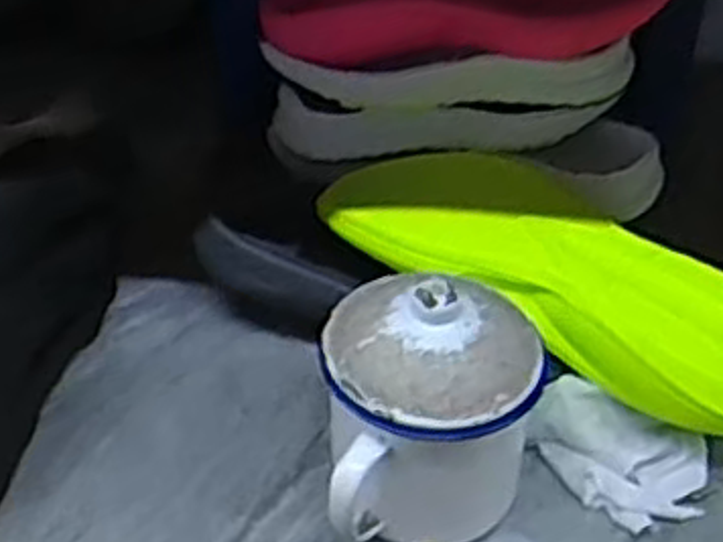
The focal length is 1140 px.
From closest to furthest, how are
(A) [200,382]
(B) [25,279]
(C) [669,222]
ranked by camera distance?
1. (B) [25,279]
2. (A) [200,382]
3. (C) [669,222]

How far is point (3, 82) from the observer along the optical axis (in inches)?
40.48

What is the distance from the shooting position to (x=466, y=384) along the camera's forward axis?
0.533 metres

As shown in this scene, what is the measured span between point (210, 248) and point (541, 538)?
0.249 metres

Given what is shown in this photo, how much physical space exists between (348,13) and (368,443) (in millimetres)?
295

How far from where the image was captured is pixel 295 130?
0.721m

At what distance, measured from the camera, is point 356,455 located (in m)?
0.535

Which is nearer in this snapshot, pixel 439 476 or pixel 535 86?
pixel 439 476

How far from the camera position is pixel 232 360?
69.8cm

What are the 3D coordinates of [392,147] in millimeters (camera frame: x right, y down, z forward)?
(20, -79, 722)

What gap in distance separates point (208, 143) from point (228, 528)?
1.392 feet

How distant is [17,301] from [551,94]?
1.142 ft

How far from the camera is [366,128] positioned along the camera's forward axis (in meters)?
0.714

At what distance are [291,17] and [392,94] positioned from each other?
0.266ft

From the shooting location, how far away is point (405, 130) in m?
0.721

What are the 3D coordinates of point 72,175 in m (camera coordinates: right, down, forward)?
(-0.166, -0.055, 0.638)

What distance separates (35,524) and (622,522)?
310 mm

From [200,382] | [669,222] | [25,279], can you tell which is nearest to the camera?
[25,279]

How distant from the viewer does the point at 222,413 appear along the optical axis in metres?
0.663

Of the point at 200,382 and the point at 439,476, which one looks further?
the point at 200,382

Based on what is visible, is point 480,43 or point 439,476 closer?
point 439,476

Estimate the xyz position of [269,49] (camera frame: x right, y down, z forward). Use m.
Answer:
(-0.059, -0.141, 0.717)

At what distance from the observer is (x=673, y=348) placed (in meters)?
0.603
